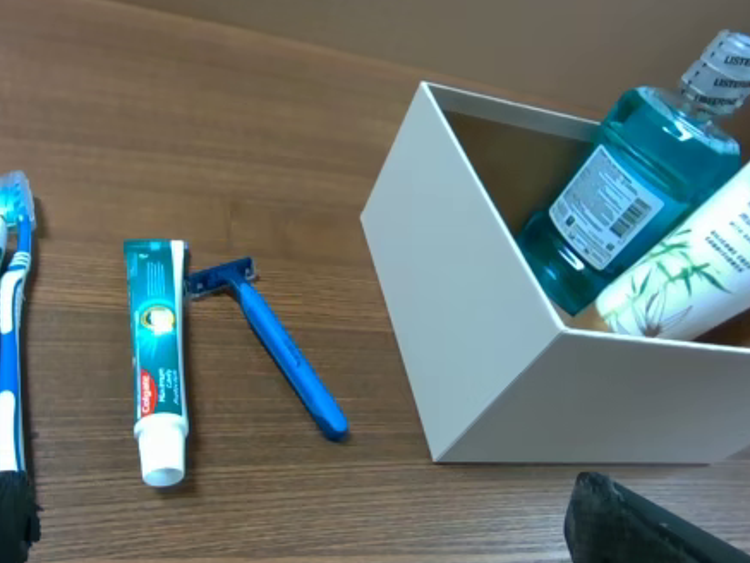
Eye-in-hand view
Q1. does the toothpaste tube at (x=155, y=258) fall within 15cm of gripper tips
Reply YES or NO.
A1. NO

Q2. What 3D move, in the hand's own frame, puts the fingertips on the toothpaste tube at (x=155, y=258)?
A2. 7.7cm to the left; 3.5cm down; 19.8cm forward

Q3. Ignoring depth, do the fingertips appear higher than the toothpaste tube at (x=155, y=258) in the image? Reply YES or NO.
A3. NO

